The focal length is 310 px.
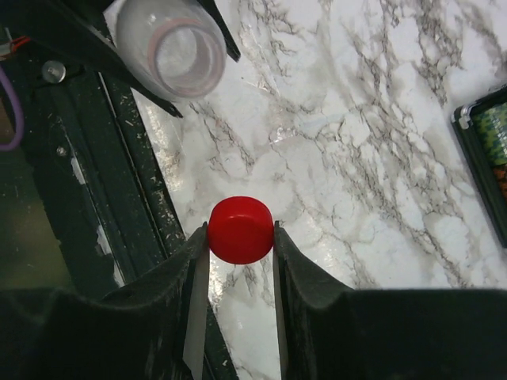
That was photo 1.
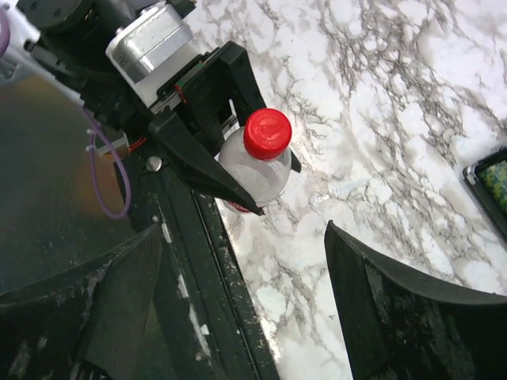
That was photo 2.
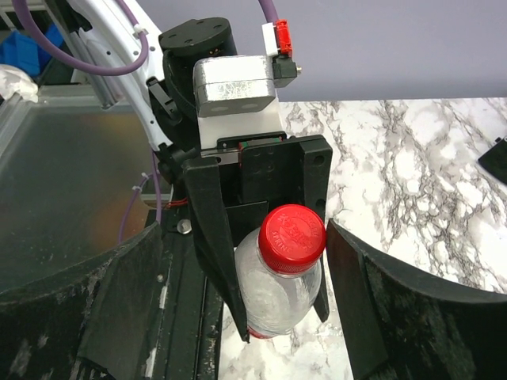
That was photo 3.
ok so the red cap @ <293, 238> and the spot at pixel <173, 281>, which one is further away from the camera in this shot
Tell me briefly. I think the spot at pixel <173, 281>.
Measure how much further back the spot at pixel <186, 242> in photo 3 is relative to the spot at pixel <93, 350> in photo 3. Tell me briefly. Just about 18.8in.
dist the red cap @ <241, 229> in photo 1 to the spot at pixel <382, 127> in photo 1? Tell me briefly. 13.3in
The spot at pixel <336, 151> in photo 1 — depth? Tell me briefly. Roughly 16.0in.
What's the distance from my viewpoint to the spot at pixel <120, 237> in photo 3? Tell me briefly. Maybe 22.6in.
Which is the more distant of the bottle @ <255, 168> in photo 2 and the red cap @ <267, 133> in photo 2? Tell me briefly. The bottle, I'd say.
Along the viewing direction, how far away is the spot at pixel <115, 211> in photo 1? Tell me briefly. Around 16.0in.
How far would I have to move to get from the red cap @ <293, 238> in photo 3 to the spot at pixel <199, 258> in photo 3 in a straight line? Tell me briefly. Looks like 4.9in.
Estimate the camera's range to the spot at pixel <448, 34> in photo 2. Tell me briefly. Roughly 20.9in from the viewpoint.
